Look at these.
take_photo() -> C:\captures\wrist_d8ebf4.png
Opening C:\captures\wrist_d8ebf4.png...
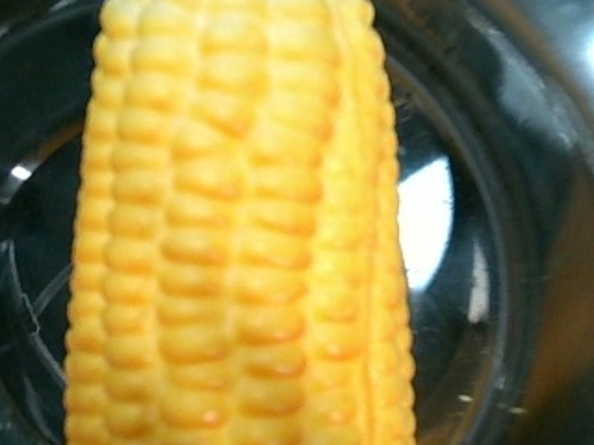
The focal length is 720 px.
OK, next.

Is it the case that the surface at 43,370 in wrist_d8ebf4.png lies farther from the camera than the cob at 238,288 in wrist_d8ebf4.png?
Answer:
yes
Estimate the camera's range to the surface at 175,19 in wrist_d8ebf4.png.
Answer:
9.6 centimetres
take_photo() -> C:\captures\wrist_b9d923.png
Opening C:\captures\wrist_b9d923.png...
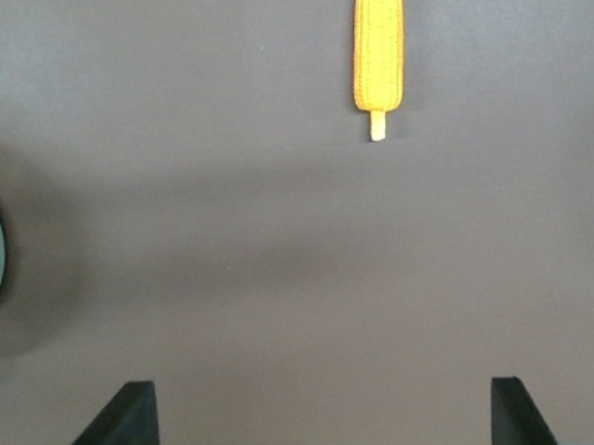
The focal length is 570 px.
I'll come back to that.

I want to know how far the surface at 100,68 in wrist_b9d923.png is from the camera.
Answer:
60.8 centimetres
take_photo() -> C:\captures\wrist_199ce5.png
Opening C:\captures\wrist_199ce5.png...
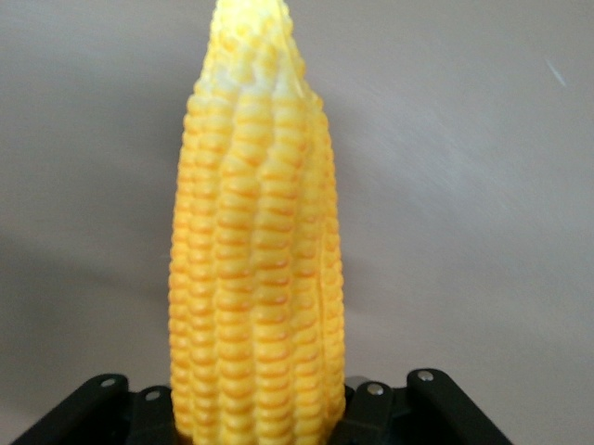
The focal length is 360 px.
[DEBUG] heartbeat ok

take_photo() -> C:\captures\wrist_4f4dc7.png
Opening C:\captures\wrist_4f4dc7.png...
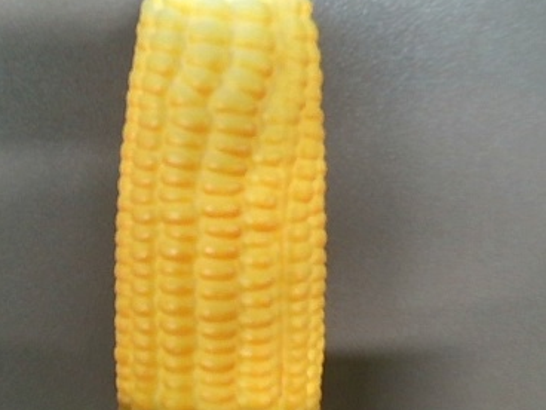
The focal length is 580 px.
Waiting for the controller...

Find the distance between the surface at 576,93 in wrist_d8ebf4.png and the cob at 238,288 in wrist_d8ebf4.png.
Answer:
8.2 centimetres
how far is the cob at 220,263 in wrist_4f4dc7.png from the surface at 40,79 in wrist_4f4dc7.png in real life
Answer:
6.4 centimetres
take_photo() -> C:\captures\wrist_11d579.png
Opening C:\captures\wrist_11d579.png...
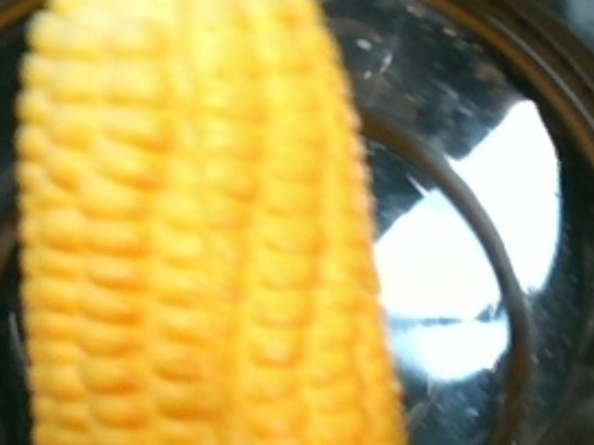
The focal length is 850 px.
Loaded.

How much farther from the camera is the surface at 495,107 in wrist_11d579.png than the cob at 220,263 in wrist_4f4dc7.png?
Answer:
7.8 centimetres
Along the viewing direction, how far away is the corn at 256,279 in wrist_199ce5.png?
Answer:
8.7 centimetres
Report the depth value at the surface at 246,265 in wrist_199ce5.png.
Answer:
8.6 centimetres
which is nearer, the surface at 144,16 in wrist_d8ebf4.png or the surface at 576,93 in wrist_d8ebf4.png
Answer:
the surface at 144,16 in wrist_d8ebf4.png
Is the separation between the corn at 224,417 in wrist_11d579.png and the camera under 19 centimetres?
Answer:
yes
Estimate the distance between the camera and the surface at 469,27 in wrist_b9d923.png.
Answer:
54.7 centimetres
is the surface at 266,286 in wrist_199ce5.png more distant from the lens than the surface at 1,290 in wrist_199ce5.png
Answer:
no
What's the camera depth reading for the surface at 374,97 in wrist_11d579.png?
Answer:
20.0 centimetres
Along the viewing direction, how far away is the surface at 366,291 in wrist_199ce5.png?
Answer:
21.2 centimetres
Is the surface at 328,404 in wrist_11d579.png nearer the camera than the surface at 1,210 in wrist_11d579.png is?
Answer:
yes
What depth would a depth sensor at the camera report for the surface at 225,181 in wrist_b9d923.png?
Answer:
62.1 centimetres
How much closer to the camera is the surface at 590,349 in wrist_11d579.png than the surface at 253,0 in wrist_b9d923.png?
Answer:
37.1 centimetres
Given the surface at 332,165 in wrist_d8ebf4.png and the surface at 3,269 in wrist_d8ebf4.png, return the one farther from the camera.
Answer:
the surface at 3,269 in wrist_d8ebf4.png
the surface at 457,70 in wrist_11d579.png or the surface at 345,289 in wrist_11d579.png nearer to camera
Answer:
the surface at 345,289 in wrist_11d579.png
